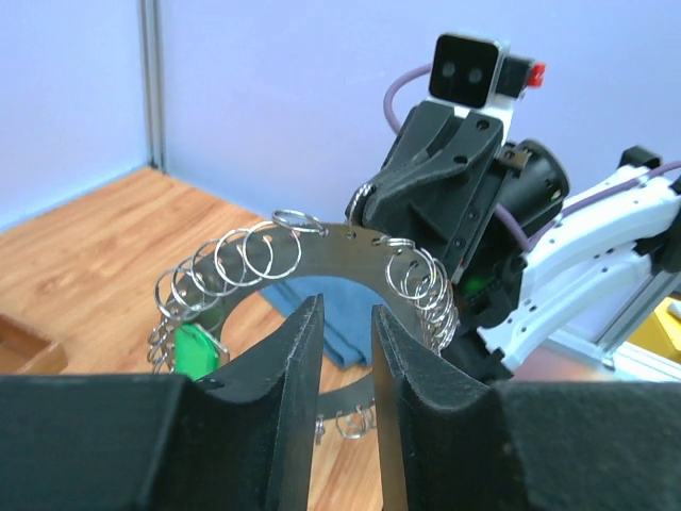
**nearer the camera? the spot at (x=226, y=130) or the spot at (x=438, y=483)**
the spot at (x=438, y=483)

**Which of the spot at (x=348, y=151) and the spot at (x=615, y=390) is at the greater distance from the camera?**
the spot at (x=348, y=151)

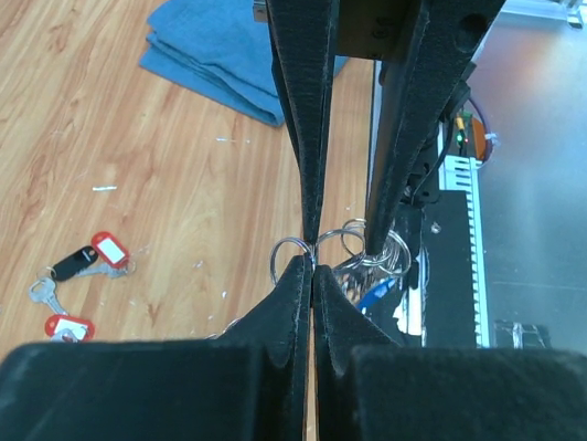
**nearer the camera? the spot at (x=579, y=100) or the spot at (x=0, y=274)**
the spot at (x=0, y=274)

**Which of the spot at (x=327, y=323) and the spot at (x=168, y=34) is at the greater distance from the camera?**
the spot at (x=168, y=34)

